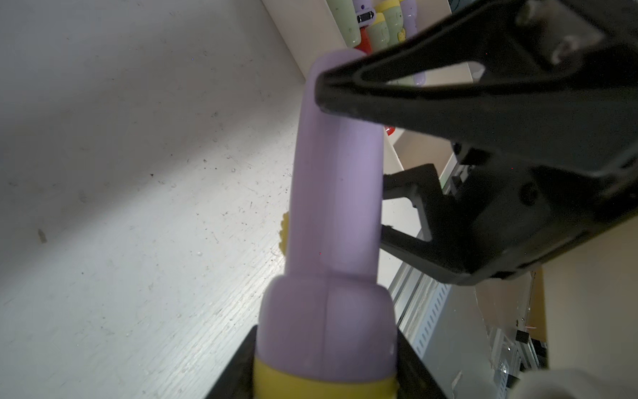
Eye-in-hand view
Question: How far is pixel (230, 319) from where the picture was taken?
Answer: 21.5 centimetres

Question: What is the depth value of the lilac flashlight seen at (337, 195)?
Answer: 7.7 centimetres

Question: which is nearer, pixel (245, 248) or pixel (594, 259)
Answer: pixel (594, 259)

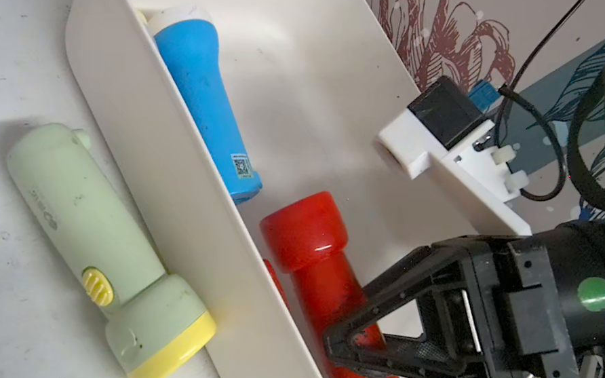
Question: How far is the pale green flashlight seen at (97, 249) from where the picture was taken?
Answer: 18.6 centimetres

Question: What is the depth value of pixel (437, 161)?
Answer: 25.6 centimetres

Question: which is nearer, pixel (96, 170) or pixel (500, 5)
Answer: pixel (96, 170)

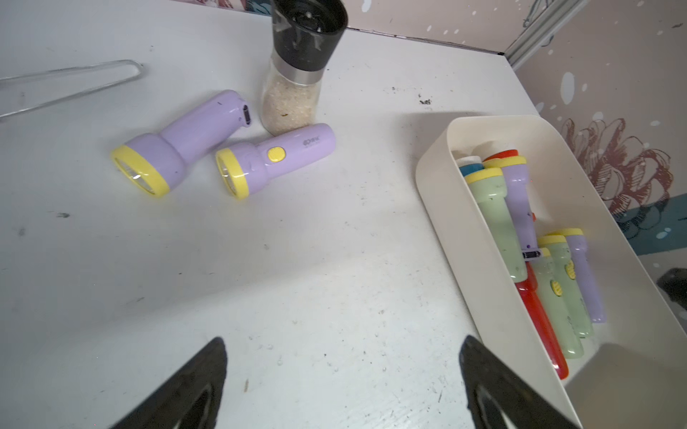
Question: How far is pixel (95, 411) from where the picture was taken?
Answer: 16.0 centimetres

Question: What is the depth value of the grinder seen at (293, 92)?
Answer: 23.3 centimetres

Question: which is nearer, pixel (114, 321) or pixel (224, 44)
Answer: pixel (114, 321)

